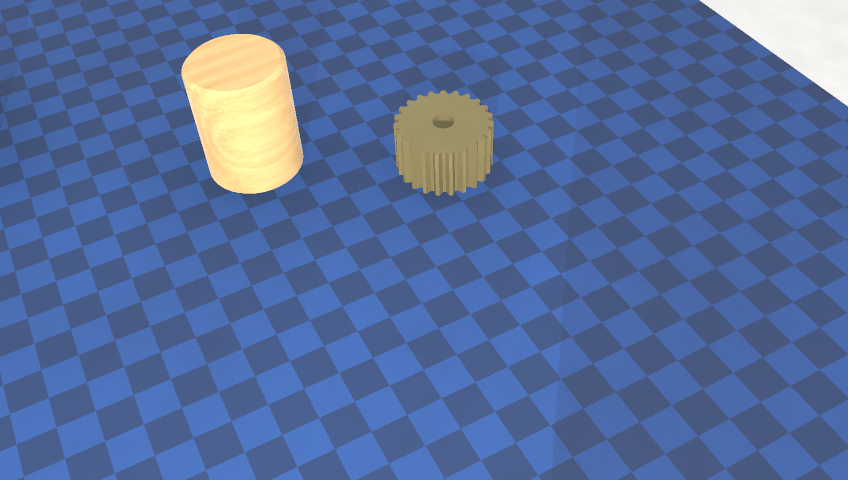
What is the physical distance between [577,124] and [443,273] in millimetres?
92

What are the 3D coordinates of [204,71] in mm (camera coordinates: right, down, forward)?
(-74, -57, 290)

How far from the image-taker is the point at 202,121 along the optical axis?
295 millimetres

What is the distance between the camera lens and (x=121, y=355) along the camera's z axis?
0.270m

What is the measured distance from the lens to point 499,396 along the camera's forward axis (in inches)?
10.04

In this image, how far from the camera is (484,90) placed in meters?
0.353

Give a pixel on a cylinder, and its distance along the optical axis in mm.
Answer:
(244,112), 288 mm

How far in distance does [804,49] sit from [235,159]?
4.938 feet

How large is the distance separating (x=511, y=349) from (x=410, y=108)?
101 mm

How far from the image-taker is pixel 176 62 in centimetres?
37.4

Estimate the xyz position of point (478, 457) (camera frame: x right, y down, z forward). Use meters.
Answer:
(0.015, 0.061, 0.242)

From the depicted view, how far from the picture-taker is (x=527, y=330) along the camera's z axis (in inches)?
10.66

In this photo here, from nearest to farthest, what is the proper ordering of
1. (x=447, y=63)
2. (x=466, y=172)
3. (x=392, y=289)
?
(x=392, y=289)
(x=466, y=172)
(x=447, y=63)

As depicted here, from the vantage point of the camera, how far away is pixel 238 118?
289mm

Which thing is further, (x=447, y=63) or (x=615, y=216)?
(x=447, y=63)

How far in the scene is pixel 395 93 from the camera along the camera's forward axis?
1.162 feet

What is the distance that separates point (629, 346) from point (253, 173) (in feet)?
0.469

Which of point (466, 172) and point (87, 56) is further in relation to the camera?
point (87, 56)
